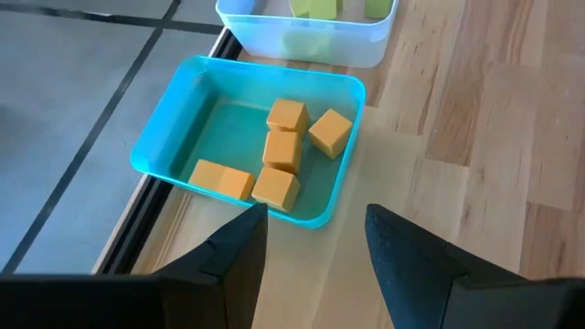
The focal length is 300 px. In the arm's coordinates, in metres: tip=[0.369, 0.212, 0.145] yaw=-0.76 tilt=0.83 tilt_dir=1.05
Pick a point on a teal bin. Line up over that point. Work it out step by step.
Teal bin: at (206, 124)
Where the gripper would land: (354, 269)
Error right in the image ≈ -0.152 m
Error up in the image ≈ 0.160 m
Image right, in the arm's axes = (cos(yaw), sin(yaw)) = (cos(-0.76), sin(-0.76)) = (0.725, -0.689)
Image up, in the arm's axes = (-sin(yaw), cos(yaw)) = (0.689, 0.725)
Move = error right * image right + error up * image up = -0.152 * (0.725, -0.689) + 0.160 * (0.689, 0.725) = (0.000, 0.221) m
New position = tip + move = (0.369, 0.212) + (0.000, 0.221) = (0.369, 0.433) m
Distance to move = sqrt(0.000^2 + 0.221^2) = 0.221 m
Lined up to begin with (within 0.02 m)? 0.221 >= 0.02, so no
